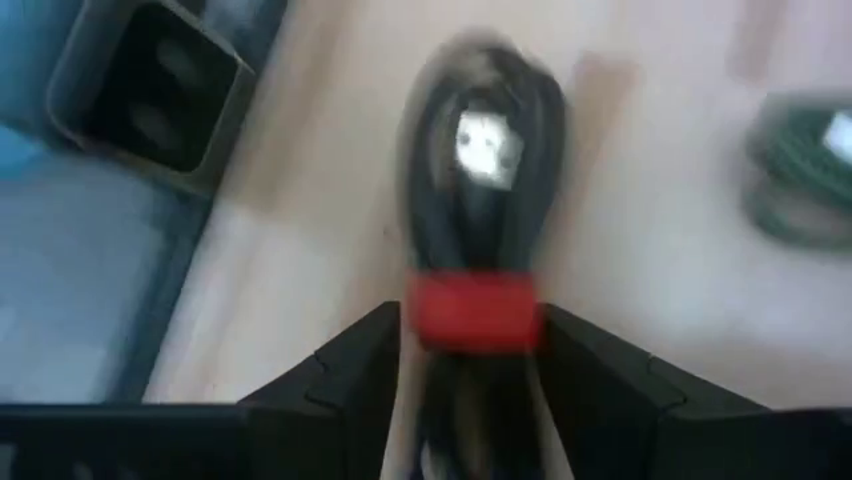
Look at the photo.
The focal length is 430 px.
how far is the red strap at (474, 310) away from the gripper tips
about 0.021 meters
